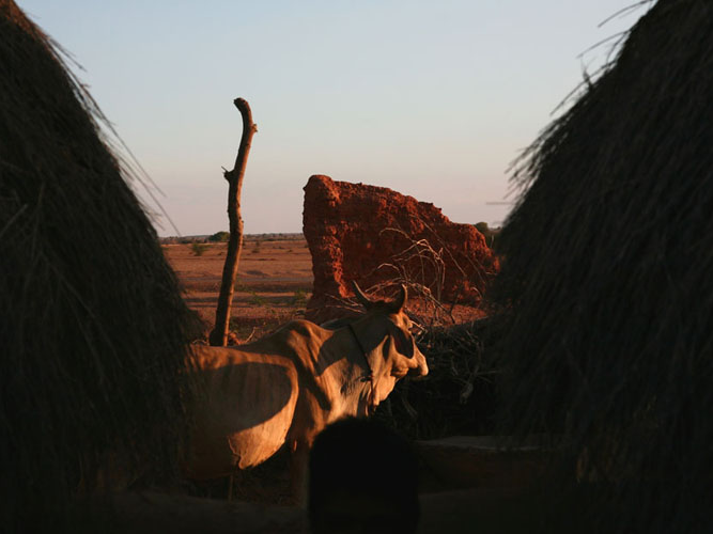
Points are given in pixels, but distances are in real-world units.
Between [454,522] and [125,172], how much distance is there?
8.30 ft

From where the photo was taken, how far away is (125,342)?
4.04 meters

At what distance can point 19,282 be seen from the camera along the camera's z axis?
3567mm

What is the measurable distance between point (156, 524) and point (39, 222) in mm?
1712

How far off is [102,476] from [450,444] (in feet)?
10.9

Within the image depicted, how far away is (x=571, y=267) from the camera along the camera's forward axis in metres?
3.88

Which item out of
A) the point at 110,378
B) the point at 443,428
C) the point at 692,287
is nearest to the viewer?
the point at 692,287

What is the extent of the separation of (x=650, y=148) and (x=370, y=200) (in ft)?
32.6

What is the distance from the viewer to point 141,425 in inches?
169

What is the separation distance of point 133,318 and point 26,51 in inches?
56.8

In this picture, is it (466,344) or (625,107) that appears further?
(466,344)

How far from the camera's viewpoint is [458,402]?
8577 mm

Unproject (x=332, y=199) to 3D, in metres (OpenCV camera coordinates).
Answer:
(-0.36, -1.05, 13.55)

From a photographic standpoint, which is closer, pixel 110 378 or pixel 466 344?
pixel 110 378

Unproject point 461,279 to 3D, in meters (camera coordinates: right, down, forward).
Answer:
(1.63, 0.19, 13.71)

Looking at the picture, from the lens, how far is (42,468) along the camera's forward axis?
3.57 metres

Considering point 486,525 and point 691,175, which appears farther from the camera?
point 486,525

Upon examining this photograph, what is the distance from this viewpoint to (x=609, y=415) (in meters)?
3.58

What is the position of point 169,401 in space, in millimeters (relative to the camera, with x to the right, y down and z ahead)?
(-941, 675, 4378)

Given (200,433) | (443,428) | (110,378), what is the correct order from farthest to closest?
(443,428), (200,433), (110,378)

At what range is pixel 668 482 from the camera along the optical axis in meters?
3.31

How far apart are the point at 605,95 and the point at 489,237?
47.9ft

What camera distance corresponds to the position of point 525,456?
6337 millimetres
